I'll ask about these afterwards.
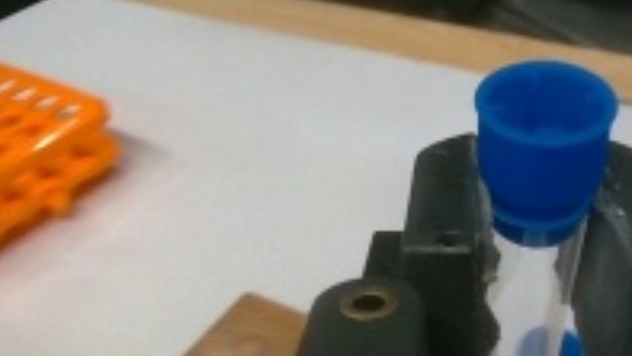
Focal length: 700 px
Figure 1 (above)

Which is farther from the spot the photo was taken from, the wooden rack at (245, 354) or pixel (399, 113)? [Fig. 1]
Pixel (399, 113).

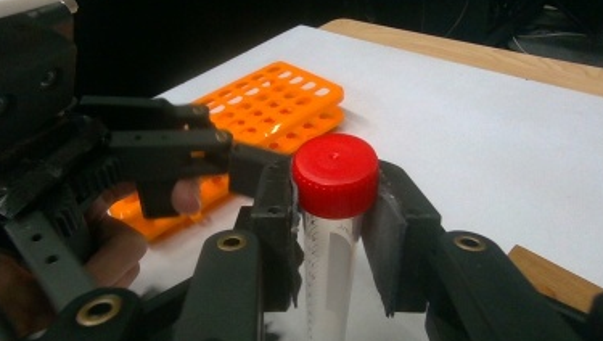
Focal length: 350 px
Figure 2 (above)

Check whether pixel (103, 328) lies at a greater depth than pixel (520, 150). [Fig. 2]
Nope.

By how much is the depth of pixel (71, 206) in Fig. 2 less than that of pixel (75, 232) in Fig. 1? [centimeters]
29.3 centimetres.

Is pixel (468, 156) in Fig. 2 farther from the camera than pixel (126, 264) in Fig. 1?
Nope.

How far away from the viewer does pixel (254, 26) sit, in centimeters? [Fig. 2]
Roughly 130.0 centimetres.

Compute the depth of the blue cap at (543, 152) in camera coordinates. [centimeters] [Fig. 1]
Roughly 6.3 centimetres.

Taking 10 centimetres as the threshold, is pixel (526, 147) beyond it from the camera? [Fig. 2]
Yep.

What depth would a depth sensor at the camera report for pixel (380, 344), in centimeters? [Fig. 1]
Roughly 6.2 centimetres.

